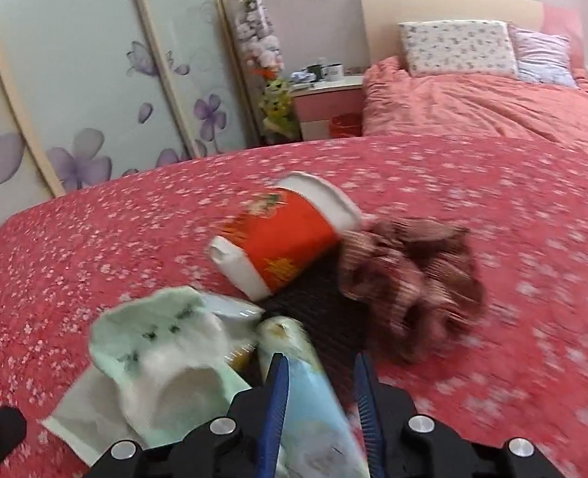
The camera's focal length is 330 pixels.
Input: What's the distance from my viewpoint to pixel (534, 325)? Tell me briefly.
Output: About 143mm.
Input: distance from camera to the pale blue tube at (324, 442)? Tell me briefly.
Output: 115mm or so.
Input: What's the z-distance of pixel (506, 463) from the camera? Tell me briefly.
Output: Depth: 48mm.
Input: Next, the distance between the pale blue tube at (324, 442) and pixel (425, 295). Tell me briefly.
Output: Roughly 76mm in a straight line.
